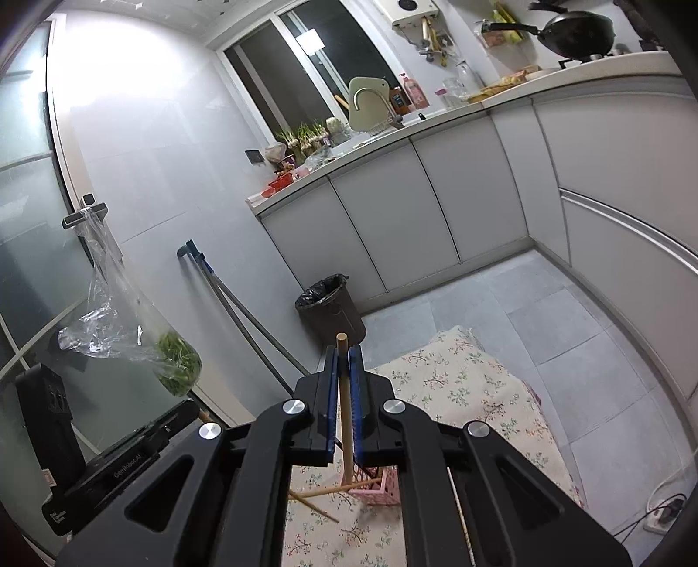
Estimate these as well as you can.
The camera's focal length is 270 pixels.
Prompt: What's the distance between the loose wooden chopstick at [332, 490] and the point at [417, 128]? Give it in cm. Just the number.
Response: 121.7

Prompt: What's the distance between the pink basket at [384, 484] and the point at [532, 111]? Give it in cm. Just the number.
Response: 105.1

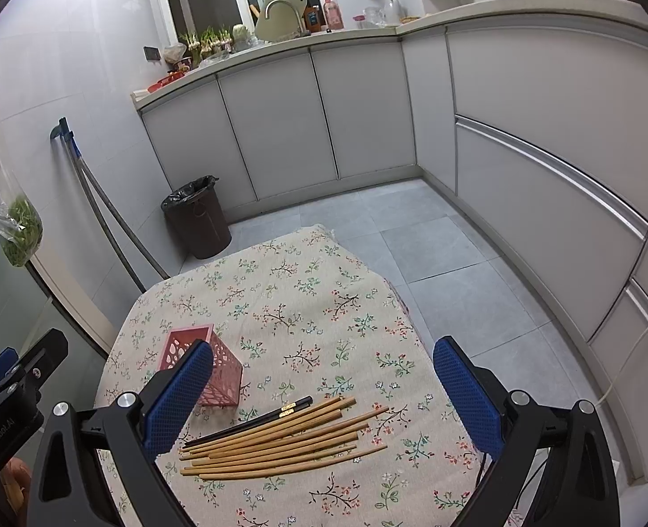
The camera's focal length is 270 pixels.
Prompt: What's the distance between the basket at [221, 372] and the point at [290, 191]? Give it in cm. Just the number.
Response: 109.5

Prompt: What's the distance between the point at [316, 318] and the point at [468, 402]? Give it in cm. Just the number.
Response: 35.9

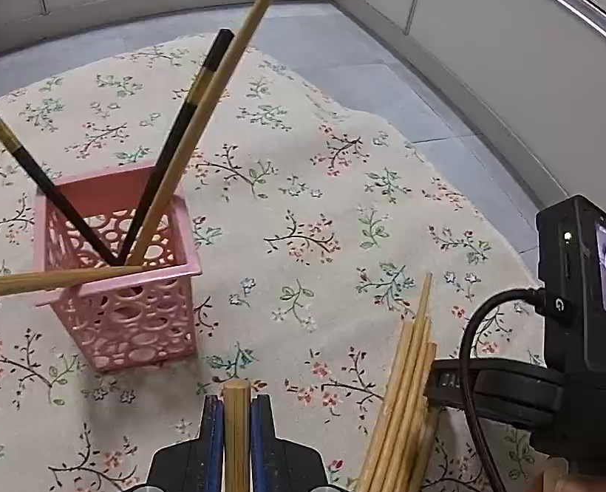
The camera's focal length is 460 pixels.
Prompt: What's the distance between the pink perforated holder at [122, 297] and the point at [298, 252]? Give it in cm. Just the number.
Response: 15.9

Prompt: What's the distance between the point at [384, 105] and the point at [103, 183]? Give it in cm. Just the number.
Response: 83.2

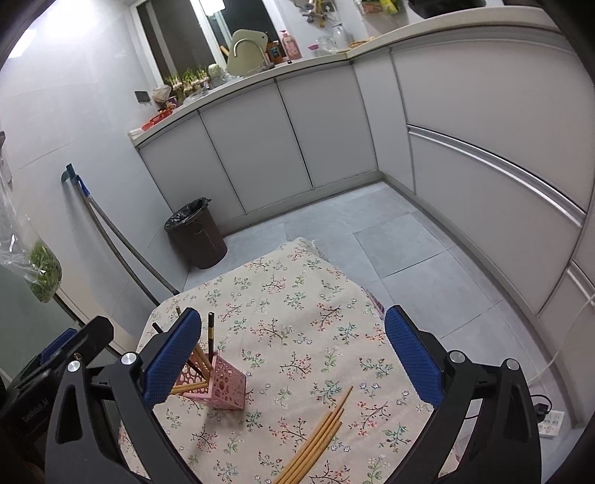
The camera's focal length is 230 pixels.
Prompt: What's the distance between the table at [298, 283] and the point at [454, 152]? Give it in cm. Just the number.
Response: 61.4

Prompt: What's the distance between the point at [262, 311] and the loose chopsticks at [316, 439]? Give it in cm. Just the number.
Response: 28.1

